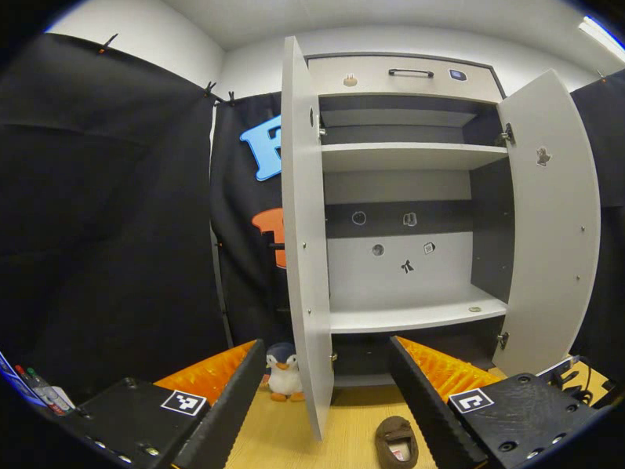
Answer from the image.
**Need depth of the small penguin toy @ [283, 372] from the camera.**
Maybe 60.3 centimetres.

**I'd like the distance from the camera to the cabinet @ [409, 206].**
Approximately 73.7 centimetres.

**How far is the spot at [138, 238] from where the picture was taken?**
Around 64.3 centimetres.

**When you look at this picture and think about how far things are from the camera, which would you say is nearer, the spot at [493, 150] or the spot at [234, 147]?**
The spot at [493, 150] is in front.

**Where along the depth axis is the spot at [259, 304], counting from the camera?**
Estimated at 107.2 centimetres.

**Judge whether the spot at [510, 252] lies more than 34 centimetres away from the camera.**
yes

